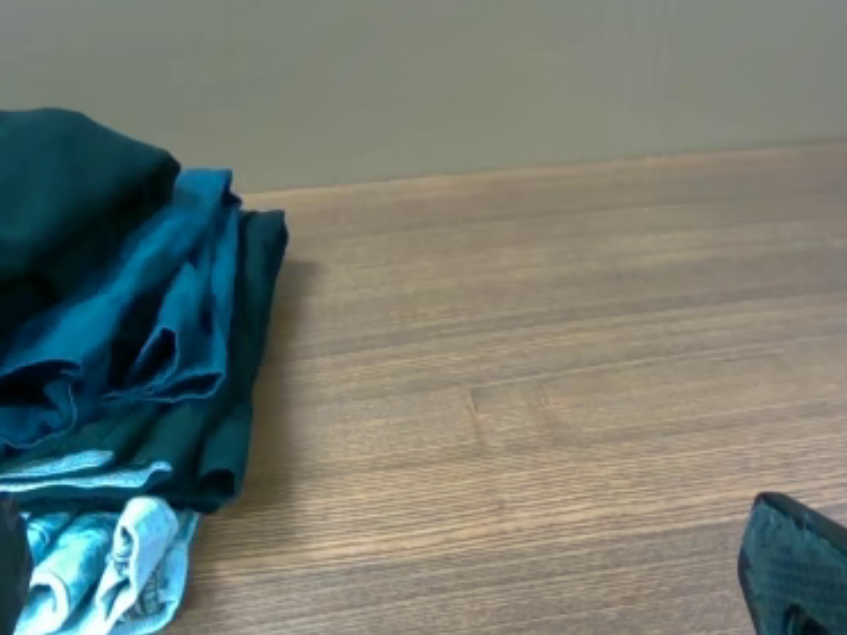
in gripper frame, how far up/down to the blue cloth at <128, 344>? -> Down by 9.1cm
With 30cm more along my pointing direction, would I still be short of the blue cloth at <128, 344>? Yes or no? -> No
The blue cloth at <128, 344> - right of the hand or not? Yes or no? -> No
